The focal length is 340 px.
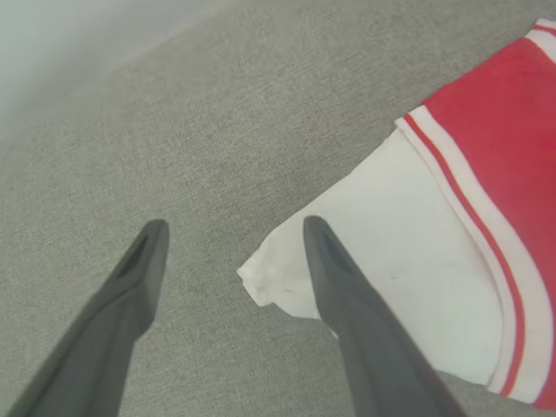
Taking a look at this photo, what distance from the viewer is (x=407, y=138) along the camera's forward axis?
19.8 cm

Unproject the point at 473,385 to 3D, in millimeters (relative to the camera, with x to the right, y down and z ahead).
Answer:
(96, 87, 173)

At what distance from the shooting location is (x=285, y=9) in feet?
0.781

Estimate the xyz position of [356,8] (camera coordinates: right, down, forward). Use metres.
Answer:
(0.052, -0.133, 0.226)

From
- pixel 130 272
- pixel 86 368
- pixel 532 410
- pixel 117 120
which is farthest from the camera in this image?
pixel 117 120

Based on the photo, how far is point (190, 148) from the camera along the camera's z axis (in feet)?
0.738

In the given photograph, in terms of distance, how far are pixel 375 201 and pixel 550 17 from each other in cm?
14.9

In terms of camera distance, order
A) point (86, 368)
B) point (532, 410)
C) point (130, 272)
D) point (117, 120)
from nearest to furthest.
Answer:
1. point (86, 368)
2. point (130, 272)
3. point (532, 410)
4. point (117, 120)

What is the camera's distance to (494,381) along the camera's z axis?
0.171 metres

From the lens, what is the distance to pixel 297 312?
7.50 inches

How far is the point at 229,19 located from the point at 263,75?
0.059 m

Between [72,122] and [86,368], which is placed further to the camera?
[72,122]

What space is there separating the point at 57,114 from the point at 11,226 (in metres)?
0.096

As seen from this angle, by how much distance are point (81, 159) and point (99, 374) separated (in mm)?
227

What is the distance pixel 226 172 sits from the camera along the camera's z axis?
8.49 inches

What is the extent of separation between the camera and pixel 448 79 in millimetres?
202

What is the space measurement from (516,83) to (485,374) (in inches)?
6.14

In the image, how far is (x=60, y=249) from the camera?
0.753 ft

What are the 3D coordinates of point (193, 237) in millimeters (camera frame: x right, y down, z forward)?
(-54, 18, 211)

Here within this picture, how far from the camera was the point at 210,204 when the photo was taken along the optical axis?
21.3 centimetres

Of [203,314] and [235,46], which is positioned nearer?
[203,314]

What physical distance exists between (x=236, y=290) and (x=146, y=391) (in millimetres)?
84

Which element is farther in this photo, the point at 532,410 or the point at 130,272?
the point at 532,410
